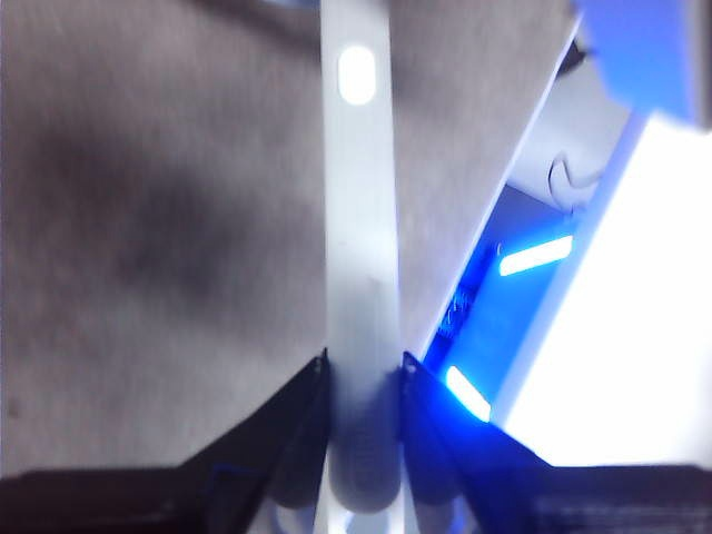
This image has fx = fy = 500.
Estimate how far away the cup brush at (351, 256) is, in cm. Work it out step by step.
True size: about 1.7 cm
Opposite edges: (326, 257), (397, 256)
Size in pixels = sqrt((397 - 326)^2 + (257 - 256)^2) = 71 px
Distance = focal length * true size / size in pixels = 500 * 1.7 / 71 = 12.0 cm
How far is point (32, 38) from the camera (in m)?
0.23
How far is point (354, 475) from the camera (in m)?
0.11
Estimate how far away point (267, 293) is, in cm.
23.1
